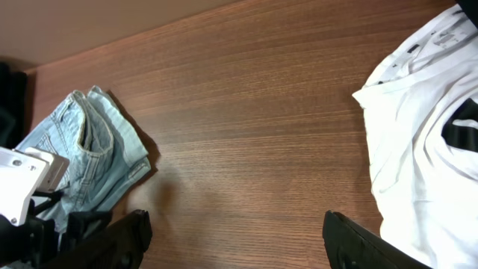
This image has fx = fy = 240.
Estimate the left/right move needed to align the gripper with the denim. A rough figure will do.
Maybe 23 cm to the left.
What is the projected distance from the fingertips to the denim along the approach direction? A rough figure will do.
26 cm ahead.
